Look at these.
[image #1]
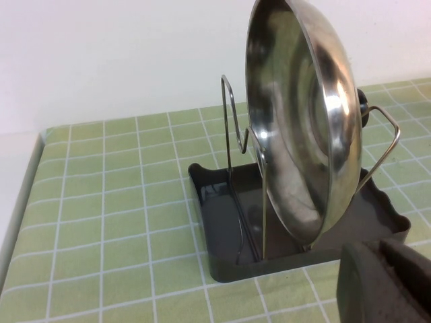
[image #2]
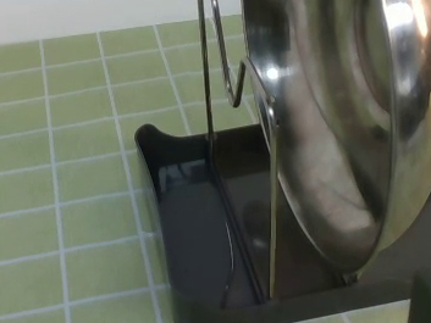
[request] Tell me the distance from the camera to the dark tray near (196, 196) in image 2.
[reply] The depth is 46.4 cm.
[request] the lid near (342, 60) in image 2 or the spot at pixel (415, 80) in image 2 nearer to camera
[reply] Going with the spot at pixel (415, 80) in image 2.
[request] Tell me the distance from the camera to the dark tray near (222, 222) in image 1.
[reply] Somewhere near 43.9 cm.
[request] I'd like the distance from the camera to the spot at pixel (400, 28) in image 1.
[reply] About 59.9 cm.
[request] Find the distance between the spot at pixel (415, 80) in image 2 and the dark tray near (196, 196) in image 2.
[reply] I'd say 21.7 cm.
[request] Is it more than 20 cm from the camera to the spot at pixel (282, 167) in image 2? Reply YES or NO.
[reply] YES
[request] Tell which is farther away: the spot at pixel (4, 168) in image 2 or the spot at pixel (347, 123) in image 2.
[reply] That's the spot at pixel (4, 168) in image 2.
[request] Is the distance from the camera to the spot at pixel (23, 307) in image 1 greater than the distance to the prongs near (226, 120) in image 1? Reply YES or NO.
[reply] NO
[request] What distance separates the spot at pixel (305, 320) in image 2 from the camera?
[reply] It's roughly 39.5 cm from the lens.
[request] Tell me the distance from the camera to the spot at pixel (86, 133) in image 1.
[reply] About 57.2 cm.
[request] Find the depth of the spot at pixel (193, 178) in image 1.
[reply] 46.6 cm, roughly.
